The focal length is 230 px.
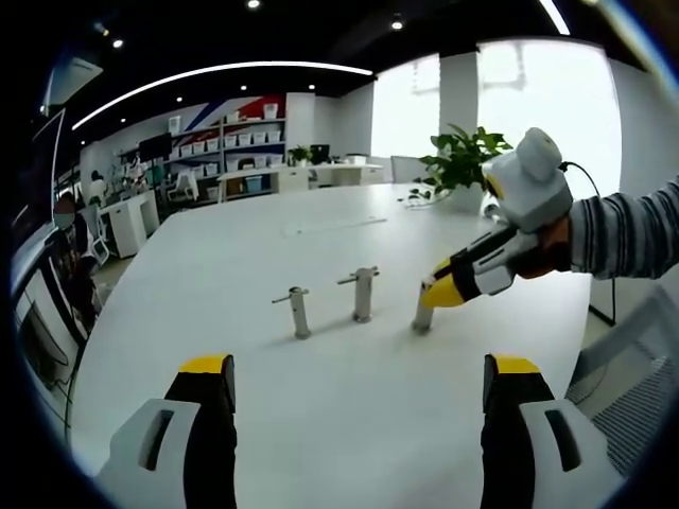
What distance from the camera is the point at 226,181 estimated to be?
3996 millimetres

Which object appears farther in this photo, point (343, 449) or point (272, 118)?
point (272, 118)

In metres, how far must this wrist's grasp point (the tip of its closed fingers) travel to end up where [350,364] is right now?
0.103

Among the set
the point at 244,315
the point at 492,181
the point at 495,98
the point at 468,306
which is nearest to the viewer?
the point at 492,181

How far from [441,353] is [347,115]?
18.627ft

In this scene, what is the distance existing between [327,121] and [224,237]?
552.6 centimetres

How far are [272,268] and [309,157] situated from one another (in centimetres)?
320.1

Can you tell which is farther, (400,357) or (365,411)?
(400,357)

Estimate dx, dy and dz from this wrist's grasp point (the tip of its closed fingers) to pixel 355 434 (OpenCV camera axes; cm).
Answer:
(-0.2, 8.0, 2.5)

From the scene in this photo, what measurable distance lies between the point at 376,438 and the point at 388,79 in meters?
4.803

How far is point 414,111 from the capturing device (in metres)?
3.009

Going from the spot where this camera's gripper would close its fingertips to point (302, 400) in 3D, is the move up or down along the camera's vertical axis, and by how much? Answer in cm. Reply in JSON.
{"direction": "down", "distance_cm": 6.5}

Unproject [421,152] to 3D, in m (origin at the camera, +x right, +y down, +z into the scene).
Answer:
(1.067, -1.700, 3.133)

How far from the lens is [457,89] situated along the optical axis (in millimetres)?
2053

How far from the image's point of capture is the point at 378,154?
4.070 meters

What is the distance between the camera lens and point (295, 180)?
105.83 inches

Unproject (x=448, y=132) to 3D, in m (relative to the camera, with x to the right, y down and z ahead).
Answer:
(1.249, -1.698, 2.437)

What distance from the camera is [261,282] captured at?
1.098ft

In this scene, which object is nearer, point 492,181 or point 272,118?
point 492,181

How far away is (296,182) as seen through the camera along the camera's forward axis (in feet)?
8.876

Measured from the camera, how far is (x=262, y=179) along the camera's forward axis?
426.4 cm

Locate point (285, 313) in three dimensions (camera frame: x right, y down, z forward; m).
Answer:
(-0.087, 0.068, 0.273)

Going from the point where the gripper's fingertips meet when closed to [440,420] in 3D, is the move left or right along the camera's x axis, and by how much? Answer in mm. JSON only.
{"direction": "right", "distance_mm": 71}

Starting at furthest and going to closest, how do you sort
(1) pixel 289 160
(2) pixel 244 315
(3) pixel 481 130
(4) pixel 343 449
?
1. (1) pixel 289 160
2. (3) pixel 481 130
3. (2) pixel 244 315
4. (4) pixel 343 449

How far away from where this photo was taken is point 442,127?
8.153ft

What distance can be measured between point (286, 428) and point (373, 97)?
5007mm

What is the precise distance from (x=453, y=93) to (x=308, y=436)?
3345 mm
